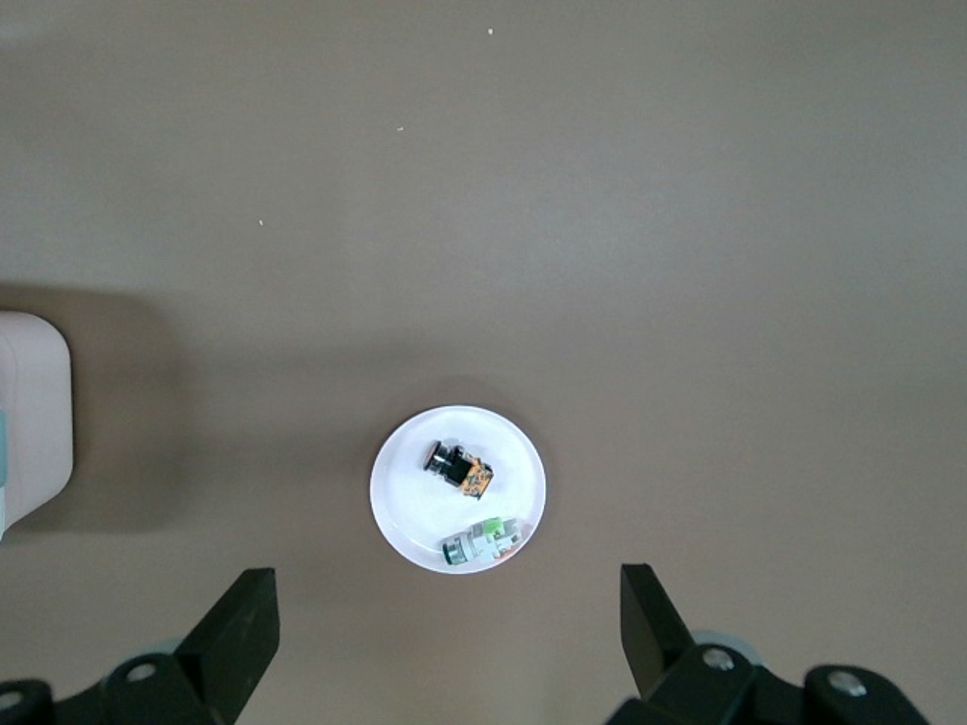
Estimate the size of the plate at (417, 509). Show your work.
Actual span ≈ 18.5 cm
Opposite edges: (370, 490), (544, 490)
Span in the image = 544 − 370 = 174 px
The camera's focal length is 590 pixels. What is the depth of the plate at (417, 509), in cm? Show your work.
Distance from the camera = focal length × actual span / span in the image = 590 × 18.5 / 174 = 62.7 cm
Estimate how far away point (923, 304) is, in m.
0.63
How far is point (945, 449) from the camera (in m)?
0.65
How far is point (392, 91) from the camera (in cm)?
57.4
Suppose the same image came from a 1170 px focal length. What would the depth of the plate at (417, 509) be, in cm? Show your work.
Distance from the camera = focal length × actual span / span in the image = 1170 × 18.5 / 174 = 124.4 cm
